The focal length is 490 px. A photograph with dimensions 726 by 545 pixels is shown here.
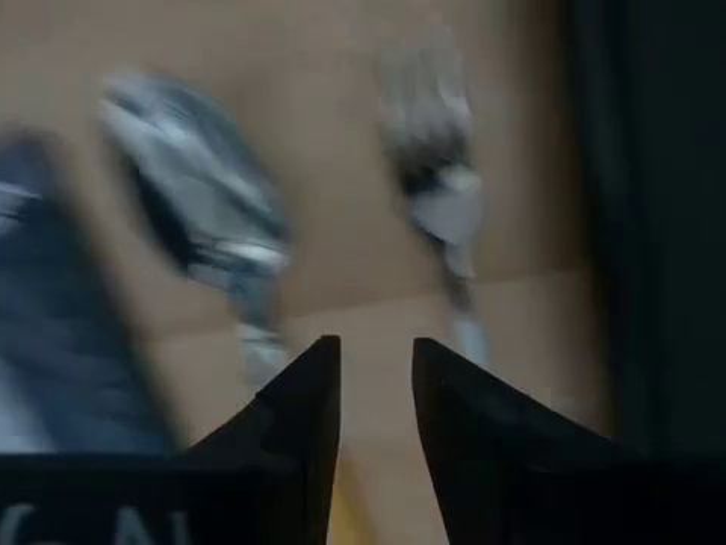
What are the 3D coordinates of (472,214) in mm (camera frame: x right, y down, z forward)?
(31, -16, 139)

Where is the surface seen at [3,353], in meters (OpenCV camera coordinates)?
(-0.116, 0.026, 0.150)

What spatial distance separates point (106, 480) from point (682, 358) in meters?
0.160

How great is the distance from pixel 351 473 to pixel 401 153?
104 millimetres

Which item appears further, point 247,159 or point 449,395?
point 247,159

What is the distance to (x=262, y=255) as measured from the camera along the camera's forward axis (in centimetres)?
13.6

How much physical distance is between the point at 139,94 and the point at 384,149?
64 mm

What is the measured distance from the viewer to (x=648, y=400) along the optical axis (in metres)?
0.149

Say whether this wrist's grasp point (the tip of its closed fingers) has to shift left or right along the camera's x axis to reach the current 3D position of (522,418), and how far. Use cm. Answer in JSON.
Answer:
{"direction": "right", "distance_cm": 1.8}

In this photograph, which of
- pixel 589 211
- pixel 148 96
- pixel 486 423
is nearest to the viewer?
pixel 486 423

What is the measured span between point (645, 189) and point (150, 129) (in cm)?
13.0

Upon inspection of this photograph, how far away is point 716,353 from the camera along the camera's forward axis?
0.147 meters

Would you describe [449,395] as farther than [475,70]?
No

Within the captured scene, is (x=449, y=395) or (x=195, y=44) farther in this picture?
(x=195, y=44)

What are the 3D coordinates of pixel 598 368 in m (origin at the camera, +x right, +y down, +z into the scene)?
(0.070, 0.029, 0.150)

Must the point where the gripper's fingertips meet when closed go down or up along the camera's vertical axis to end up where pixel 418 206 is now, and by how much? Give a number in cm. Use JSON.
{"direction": "up", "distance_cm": 3.9}

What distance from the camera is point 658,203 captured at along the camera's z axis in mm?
136

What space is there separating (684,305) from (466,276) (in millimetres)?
62

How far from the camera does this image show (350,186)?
5.48 inches

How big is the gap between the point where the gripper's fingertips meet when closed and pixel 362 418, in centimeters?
5.5

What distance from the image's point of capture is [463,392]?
7.7 centimetres

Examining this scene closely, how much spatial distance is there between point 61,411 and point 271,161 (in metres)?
0.108

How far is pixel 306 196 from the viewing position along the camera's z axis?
0.460 ft

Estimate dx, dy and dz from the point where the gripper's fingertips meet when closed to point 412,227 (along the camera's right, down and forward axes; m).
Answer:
(0.010, -0.033, 0.032)

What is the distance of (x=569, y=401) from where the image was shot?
15.3 cm

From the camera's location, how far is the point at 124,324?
0.150m

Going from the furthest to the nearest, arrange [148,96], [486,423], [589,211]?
[589,211] > [148,96] > [486,423]
